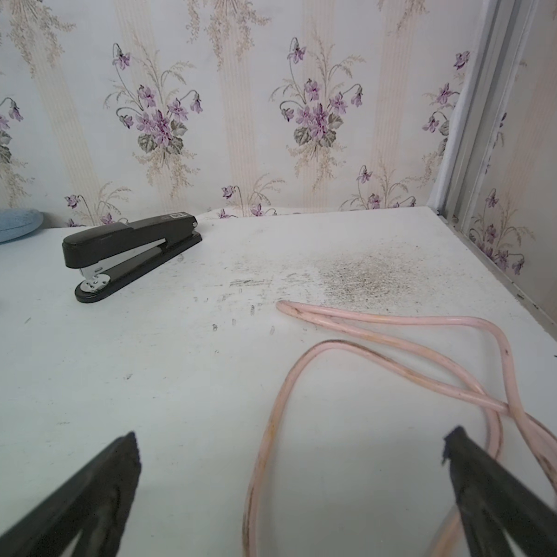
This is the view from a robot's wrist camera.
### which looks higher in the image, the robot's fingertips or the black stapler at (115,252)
In the image, the black stapler at (115,252) appears higher than the robot's fingertips.

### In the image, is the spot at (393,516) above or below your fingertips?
The spot at (393,516) appears below the fingertips in the image.

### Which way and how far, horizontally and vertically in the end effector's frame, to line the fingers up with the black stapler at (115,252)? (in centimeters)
Move 18.1 centimeters left and 3.5 centimeters down.

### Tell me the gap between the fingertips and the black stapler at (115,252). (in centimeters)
Close to 29.9 centimeters.

